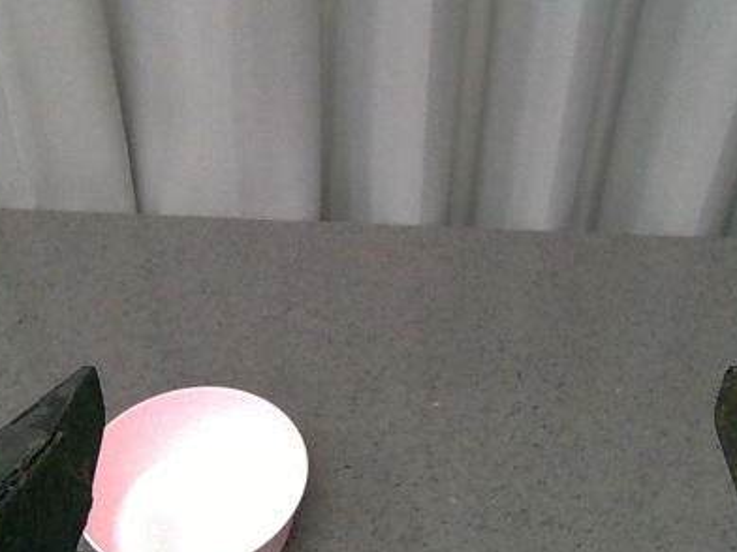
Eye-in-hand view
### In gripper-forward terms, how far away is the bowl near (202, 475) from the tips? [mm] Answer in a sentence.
To be level with the bowl near (202, 475), the gripper must still advance 230 millimetres.

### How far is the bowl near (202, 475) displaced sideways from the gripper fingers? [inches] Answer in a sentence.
The lateral shift required before the jaws line up with the bowl near (202, 475) is 3.4 inches to the left.

